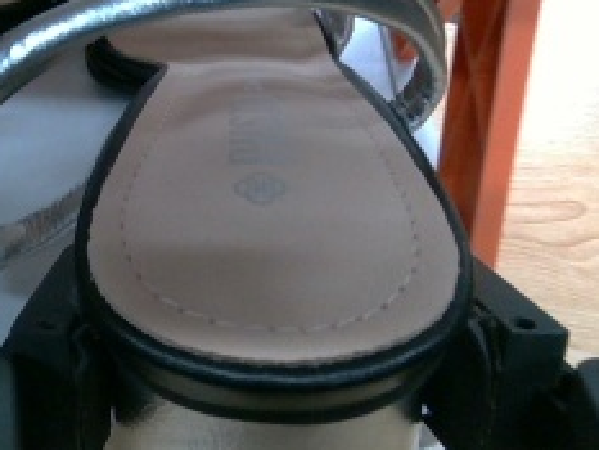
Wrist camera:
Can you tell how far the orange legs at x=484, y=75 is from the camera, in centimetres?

~14 cm

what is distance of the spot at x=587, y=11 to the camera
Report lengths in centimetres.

~28 cm

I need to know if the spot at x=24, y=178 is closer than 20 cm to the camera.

yep

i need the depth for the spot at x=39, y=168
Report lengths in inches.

~6 in

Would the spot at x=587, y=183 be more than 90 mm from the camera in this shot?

yep

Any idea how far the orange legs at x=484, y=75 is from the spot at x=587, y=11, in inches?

~7 in

